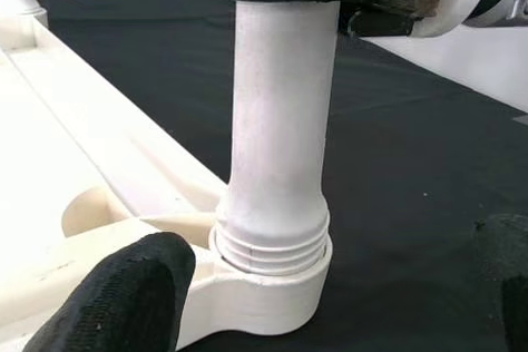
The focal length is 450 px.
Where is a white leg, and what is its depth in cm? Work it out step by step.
Location: (273, 214)
Endpoints: (233, 136), (324, 140)
Span in the image = √((324 − 233)² + (140 − 136)²) = 91 px
Real span ≈ 3.6 cm
Depth = focal length × real span ÷ span in the image = 450 × 3.6 ÷ 91 = 17.8 cm
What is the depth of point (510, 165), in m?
0.398
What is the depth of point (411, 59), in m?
0.647
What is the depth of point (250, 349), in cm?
20.5
